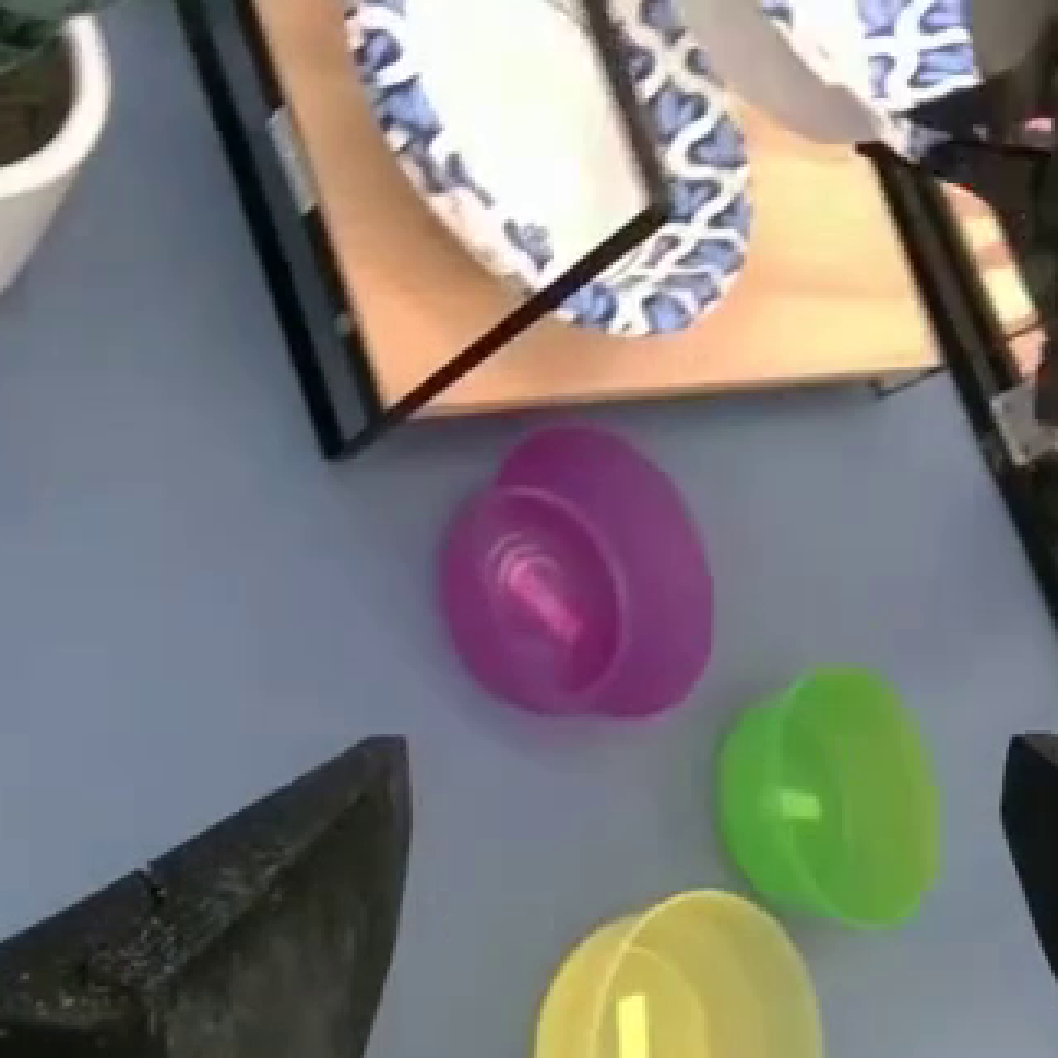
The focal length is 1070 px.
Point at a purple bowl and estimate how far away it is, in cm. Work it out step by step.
Position in the image: (581, 463)
Edge pixels: (564, 428), (676, 701)
Span in the image = sqrt((676 - 564)^2 + (701 - 428)^2) = 295 px
True span ≈ 11.9 cm
Depth = focal length * true span / span in the image = 1070 * 11.9 / 295 = 43.2 cm
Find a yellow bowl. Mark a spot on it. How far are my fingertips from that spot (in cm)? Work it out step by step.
Where the fingertips would meet: pixel (714, 786), depth ≈ 11.0 cm
Yellow bowl: pixel (682, 1033), depth ≈ 42.4 cm
Ahead = object depth - fingertip depth = 42.4 - 11.0 = 31.4 cm
Right of the fingertips ≈ 1.7 cm
Down from the fingertips ≈ 15.4 cm
Distance = sqrt(ahead^2 + right^2 + down^2) = sqrt(31.4^2 + 1.7^2 + 15.4^2) = 35.0 cm
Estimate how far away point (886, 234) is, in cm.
64.7
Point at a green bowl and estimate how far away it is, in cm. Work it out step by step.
Position in the image: (827, 768)
Edge pixels: (830, 669), (830, 915)
Span in the image = 915 - 669 = 246 px
True span ≈ 11.1 cm
Depth = focal length * true span / span in the image = 1070 * 11.1 / 246 = 48.3 cm
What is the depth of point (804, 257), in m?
0.574
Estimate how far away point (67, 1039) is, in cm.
5.0
